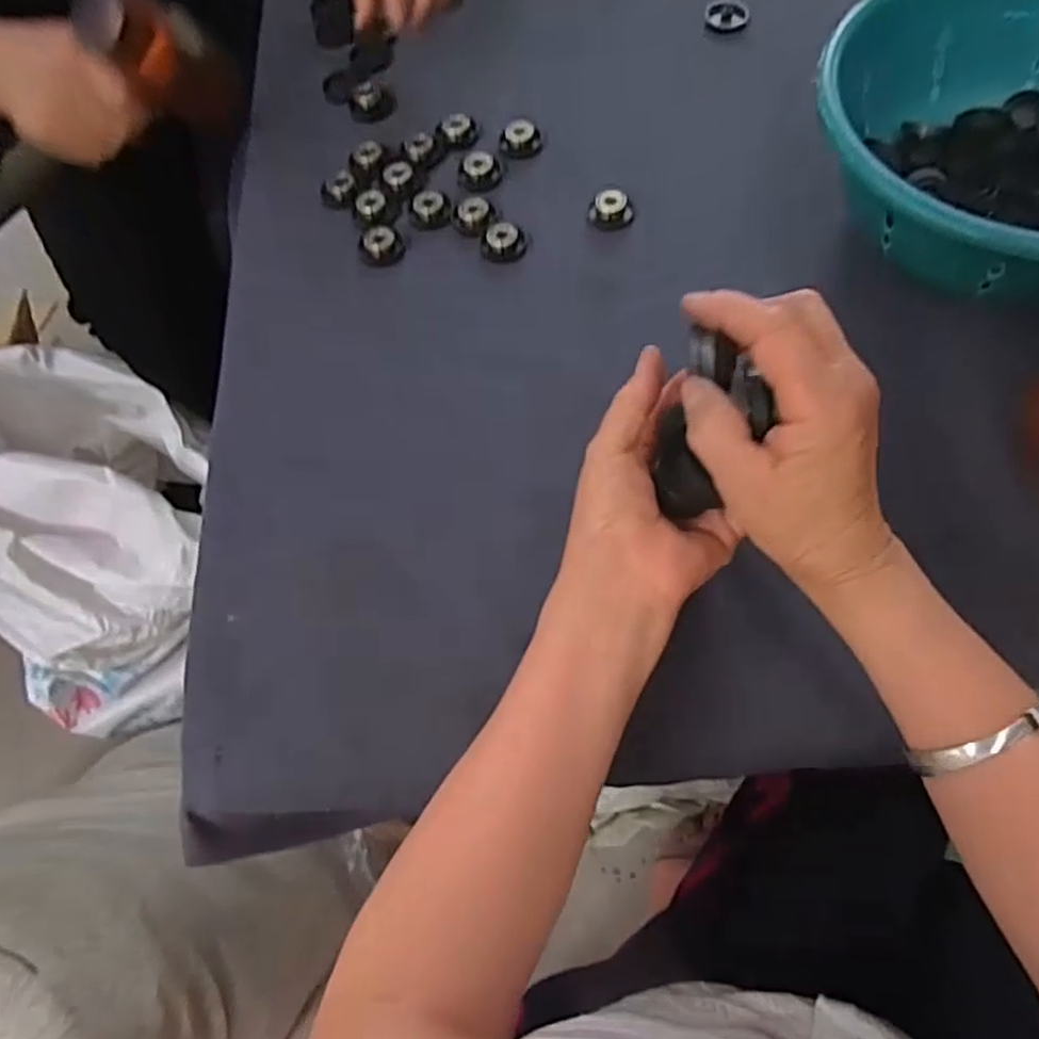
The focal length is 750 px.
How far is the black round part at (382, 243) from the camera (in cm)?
52.7
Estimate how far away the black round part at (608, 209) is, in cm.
52.9
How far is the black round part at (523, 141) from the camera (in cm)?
56.3
